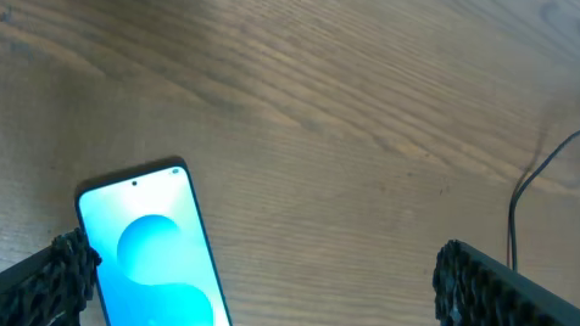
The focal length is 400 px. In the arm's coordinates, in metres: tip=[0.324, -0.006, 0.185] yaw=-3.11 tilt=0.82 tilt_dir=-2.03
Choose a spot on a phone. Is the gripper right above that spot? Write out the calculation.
Phone: at (135, 203)
Going straight down, the gripper lands at: (132, 235)
Offset right in the picture ≈ 0.001 m
Offset up in the picture ≈ 0.020 m
Picture right, in the arm's axes = (cos(yaw), sin(yaw)) = (cos(-3.11), sin(-3.11)) = (-1.000, -0.032)
Picture up, in the arm's axes = (-sin(yaw), cos(yaw)) = (0.032, -1.000)
Move = offset right × picture right + offset up × picture up = 0.001 × (-1.000, -0.032) + 0.020 × (0.032, -1.000) = (0.000, -0.020) m
Goal = tip + move = (0.324, -0.006) + (0.000, -0.020) = (0.324, -0.026) m
Distance to move = √(0.000² + (-0.020)²) = 0.02000 m
Lined up (within 0.02 m)? 0.02000 ≥ 0.02, so no
